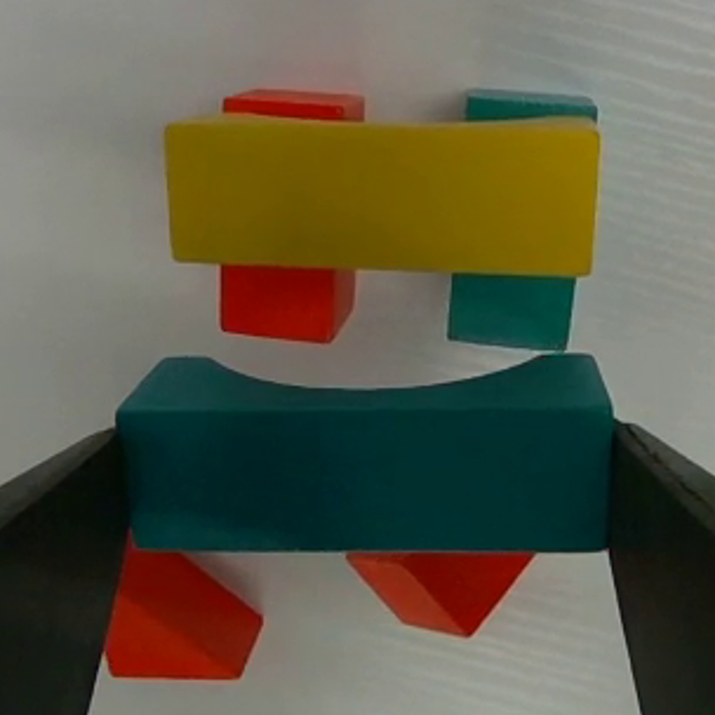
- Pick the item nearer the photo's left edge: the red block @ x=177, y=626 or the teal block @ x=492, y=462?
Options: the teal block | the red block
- the red block
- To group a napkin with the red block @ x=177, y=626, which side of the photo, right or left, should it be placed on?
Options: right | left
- left
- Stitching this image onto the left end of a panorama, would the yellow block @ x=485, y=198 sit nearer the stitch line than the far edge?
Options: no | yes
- yes
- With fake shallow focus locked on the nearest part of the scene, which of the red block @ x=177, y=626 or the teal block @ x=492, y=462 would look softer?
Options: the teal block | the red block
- the red block
